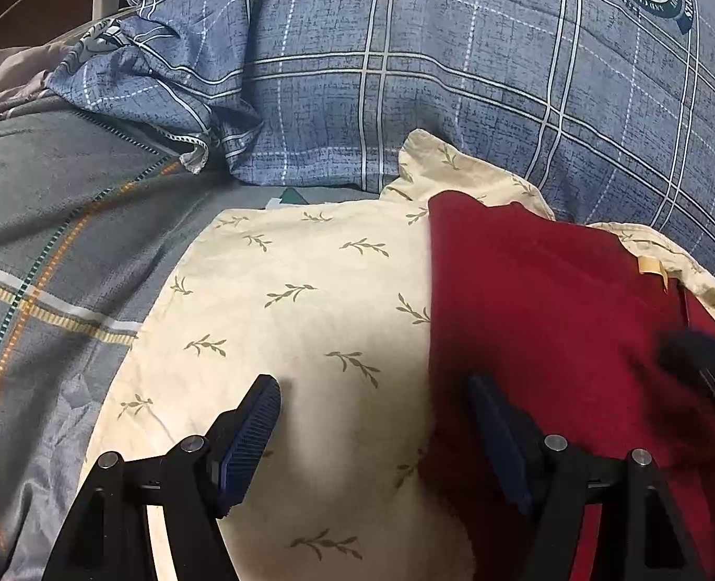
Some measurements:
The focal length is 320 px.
> How far into the scene is point [408, 480], counting from the camera (centimeters)?
It's roughly 10 cm from the lens.
> From where this photo was taken, how far away is point [430, 91] (centimeters)?
It's about 20 cm away.
> Could you estimate how far point [573, 60] is from the camera (centimeters)?
The camera is 17 cm from point [573, 60].
> What's the camera's distance to point [512, 417] (centimeters)?
I'd say 8 cm.
